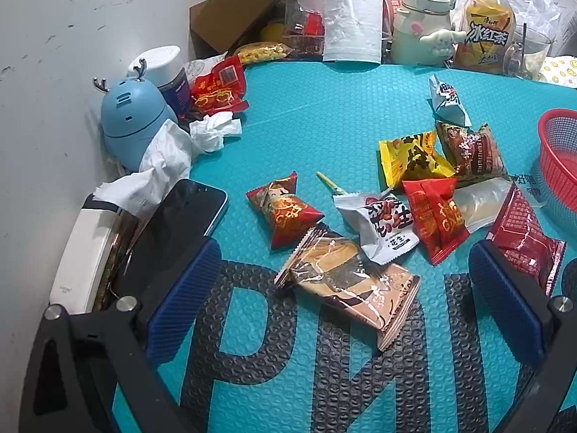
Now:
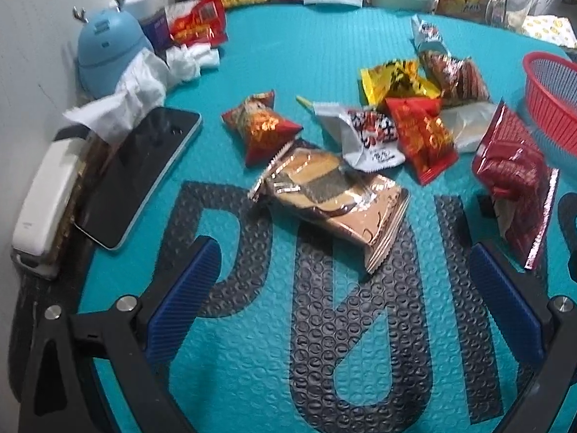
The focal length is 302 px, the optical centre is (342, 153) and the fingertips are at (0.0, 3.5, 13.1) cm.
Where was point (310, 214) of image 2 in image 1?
[331, 301]
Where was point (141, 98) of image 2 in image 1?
[167, 172]
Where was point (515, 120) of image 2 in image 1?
[524, 204]
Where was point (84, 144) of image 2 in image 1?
[115, 217]
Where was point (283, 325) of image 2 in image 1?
[306, 392]
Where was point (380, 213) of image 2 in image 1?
[392, 301]
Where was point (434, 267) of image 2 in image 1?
[439, 343]
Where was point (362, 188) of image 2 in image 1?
[377, 277]
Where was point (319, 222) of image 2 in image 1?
[338, 308]
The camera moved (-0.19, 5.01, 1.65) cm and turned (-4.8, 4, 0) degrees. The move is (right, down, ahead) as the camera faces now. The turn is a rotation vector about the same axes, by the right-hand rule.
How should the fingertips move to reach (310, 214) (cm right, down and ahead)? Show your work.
In image 1: (331, 301)
Lens distortion: too large to triangulate
Depth ≈ 18.5 cm
Right of the camera = (x - centre x) × depth / focal length = (310 - 342) × 18.5 / 302 = -2.0 cm
Down from the camera = (y - centre y) × depth / focal length = (214 - 153) × 18.5 / 302 = 3.7 cm
Offset = (right, down, depth) - fingertips = (-2.0, 3.7, 18.5) - (0.0, 3.5, 13.1) = (-2.0, 0.2, 5.4) cm
Would the fingertips close on that exact spot? no
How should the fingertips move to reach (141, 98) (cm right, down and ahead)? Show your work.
In image 1: (167, 172)
Lens distortion: too large to triangulate
Depth ≈ 23.9 cm
Right of the camera ≈ -19.2 cm
Down from the camera ≈ -5.3 cm
Offset = (right, down, depth) - fingertips = (-19.2, -5.3, 23.9) - (0.0, 3.5, 13.1) = (-19.2, -8.8, 10.8) cm
Would the fingertips close on that exact spot? no
